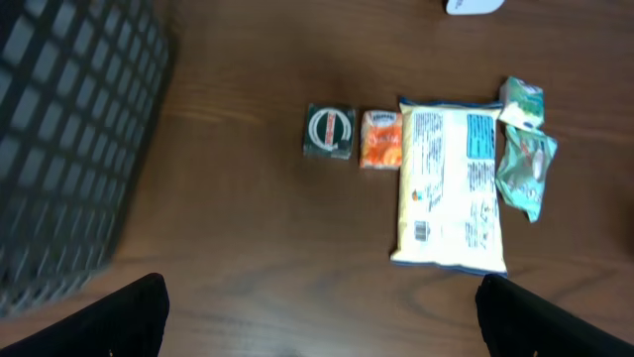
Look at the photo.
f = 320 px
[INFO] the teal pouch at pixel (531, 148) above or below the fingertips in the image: above
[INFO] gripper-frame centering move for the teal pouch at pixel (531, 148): right 279 millimeters, down 76 millimeters
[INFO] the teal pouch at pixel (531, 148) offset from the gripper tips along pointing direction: 325 millimeters
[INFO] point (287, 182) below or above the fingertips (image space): above
